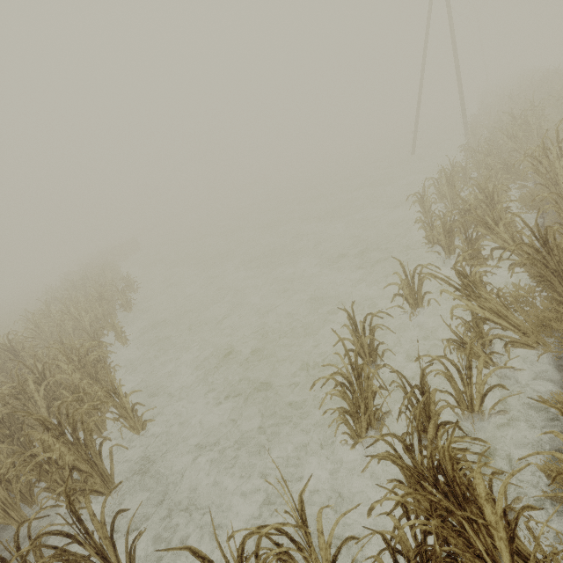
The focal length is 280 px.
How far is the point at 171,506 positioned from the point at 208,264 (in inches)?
596

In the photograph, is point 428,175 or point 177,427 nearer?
point 177,427

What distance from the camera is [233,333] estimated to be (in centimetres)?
865

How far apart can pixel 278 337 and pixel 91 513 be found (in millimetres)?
5115

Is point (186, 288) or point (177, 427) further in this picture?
point (186, 288)

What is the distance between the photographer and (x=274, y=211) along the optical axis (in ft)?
85.3

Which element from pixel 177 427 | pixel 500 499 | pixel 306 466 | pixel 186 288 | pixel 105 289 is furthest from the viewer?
pixel 186 288

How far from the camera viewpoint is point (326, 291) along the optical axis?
890cm

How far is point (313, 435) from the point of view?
4566 mm

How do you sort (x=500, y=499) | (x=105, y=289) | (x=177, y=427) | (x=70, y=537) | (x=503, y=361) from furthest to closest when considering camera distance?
(x=105, y=289) → (x=177, y=427) → (x=503, y=361) → (x=70, y=537) → (x=500, y=499)

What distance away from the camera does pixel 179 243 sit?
3078 cm

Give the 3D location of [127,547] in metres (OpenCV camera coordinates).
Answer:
(-1.80, 3.10, 3.28)

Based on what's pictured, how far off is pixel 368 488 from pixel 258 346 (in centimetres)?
442

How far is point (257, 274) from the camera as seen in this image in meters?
12.8

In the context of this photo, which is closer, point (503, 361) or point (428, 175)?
point (503, 361)

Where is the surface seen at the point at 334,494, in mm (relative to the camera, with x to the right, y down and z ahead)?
(696, 2790, 3682)

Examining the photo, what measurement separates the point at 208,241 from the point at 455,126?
98.4 feet

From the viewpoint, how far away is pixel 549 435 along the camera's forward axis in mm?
3160

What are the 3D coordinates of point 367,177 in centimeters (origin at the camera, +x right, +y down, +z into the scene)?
(733, -891, 2406)

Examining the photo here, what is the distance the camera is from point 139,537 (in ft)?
11.3

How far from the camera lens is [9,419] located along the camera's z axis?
541 centimetres

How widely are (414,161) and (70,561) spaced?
2630 cm
